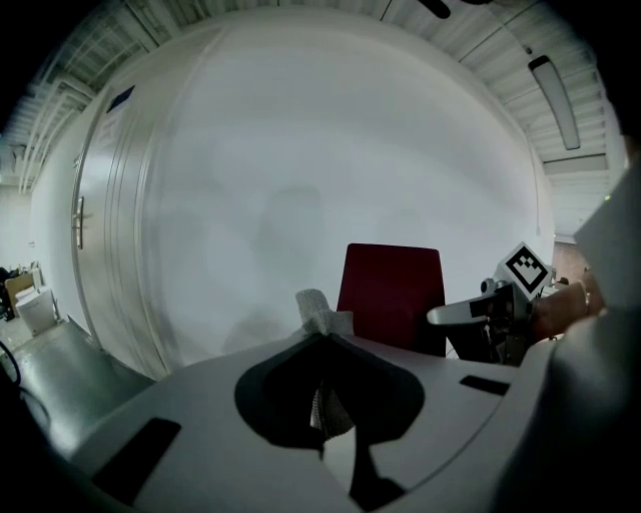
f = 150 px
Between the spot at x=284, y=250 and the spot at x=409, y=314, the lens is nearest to the spot at x=409, y=314.
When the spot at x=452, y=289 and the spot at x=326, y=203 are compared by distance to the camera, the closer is the spot at x=326, y=203.
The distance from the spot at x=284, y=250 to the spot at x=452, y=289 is 74.5cm.
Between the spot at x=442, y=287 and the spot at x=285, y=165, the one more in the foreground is the spot at x=442, y=287.
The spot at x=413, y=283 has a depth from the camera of 18.7cm.
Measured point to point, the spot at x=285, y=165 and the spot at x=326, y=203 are 18.3cm apart.
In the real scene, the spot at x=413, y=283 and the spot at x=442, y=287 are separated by 4.5cm, point to point.
